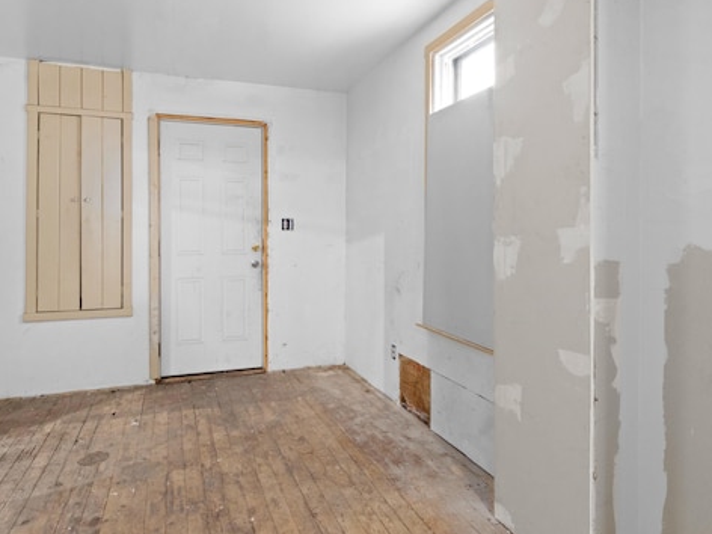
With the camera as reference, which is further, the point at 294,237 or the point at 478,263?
the point at 294,237

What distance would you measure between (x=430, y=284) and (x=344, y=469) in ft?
3.79

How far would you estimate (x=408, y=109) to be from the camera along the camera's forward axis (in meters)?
3.37

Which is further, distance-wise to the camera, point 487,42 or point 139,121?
point 139,121

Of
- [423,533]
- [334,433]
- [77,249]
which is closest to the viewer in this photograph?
[423,533]

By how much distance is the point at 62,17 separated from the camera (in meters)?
2.89

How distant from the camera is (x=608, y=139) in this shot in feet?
5.38

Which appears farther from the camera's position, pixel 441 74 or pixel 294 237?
pixel 294 237

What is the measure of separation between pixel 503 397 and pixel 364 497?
0.81 meters

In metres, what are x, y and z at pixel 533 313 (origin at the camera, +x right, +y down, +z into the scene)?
(0.67, 0.17, 1.90)

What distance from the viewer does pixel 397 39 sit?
333 centimetres

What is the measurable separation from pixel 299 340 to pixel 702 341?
10.9 feet

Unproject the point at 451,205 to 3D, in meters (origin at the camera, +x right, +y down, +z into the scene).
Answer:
(0.53, -0.34, 2.77)

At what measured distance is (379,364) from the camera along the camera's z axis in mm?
3866

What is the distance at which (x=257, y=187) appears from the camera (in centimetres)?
423

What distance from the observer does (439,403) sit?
3.02 metres

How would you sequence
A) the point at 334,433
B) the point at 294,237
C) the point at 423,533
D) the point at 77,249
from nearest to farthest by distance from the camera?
1. the point at 423,533
2. the point at 334,433
3. the point at 77,249
4. the point at 294,237

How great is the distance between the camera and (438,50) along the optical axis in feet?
9.82

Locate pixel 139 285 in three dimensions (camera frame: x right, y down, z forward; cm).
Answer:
(-173, 15, 388)

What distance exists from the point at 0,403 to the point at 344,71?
3.55 meters

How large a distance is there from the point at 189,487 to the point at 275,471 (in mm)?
424

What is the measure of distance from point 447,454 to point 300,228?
234 centimetres

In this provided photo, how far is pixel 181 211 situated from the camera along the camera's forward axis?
4.01 metres
